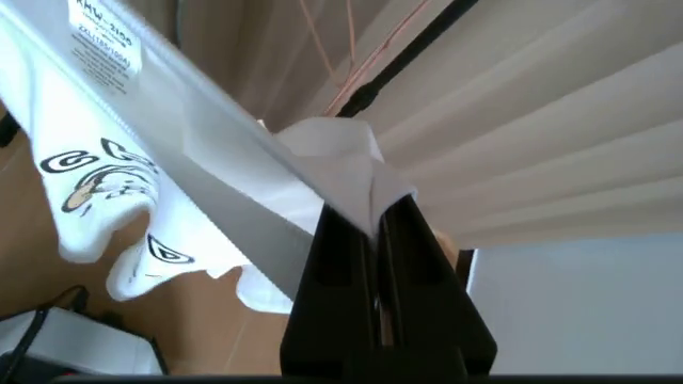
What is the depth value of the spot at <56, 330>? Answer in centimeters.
78.0 cm
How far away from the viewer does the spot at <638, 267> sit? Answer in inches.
39.5 in
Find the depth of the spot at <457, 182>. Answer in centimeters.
116.7 cm
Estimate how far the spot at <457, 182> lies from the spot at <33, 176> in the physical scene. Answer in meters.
1.322 m
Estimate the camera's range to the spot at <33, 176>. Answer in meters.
1.032 m
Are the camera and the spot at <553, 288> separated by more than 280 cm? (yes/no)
No
